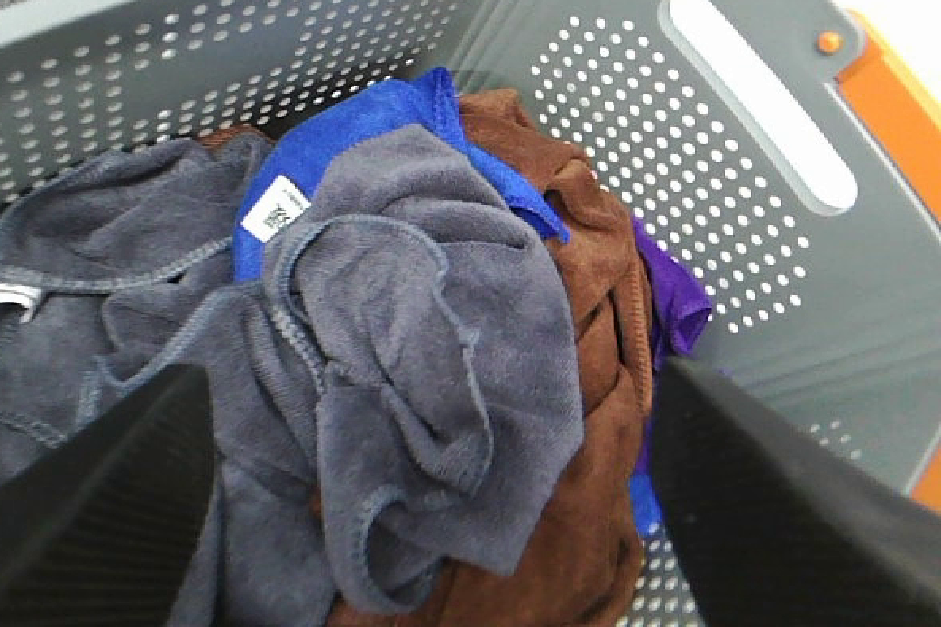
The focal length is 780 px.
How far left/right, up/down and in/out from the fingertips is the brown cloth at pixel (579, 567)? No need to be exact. 5 cm to the right / 15 cm down / 11 cm forward
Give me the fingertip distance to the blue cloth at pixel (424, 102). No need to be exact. 25 cm
